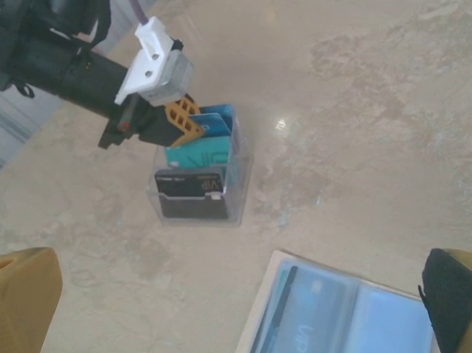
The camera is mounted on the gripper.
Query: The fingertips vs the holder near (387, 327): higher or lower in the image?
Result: higher
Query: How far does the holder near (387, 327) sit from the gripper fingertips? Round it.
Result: 0.27 m
